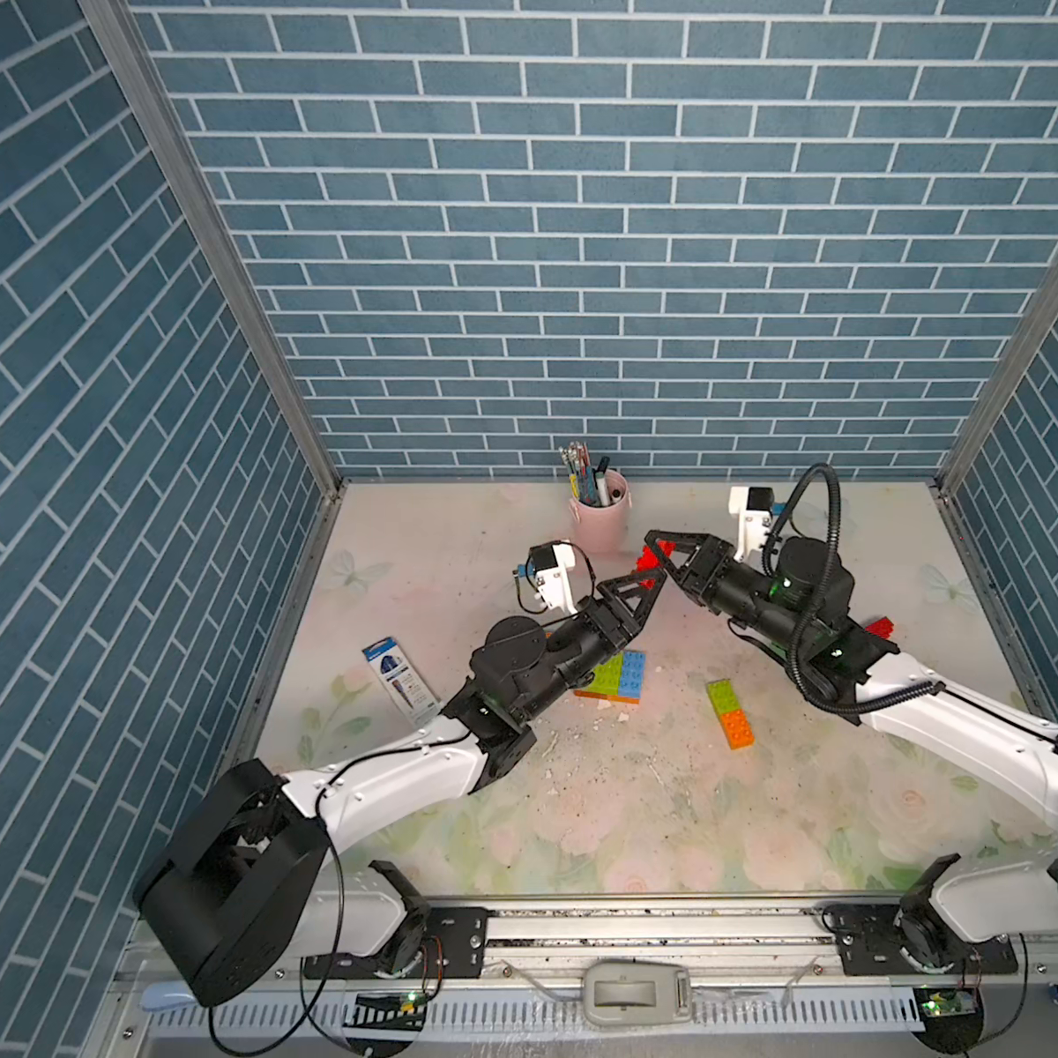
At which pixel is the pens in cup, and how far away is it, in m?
(586, 482), 1.036 m
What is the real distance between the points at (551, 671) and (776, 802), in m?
0.423
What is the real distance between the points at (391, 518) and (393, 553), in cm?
8.4
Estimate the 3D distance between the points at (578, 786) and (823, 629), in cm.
44.0
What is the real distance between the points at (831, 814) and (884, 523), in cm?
55.6
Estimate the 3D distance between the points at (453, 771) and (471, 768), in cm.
1.9
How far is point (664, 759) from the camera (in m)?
0.898
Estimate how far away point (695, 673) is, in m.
0.981
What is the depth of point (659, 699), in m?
0.955
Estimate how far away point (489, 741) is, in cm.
60.7
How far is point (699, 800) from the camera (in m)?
0.863
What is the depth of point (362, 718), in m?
0.936
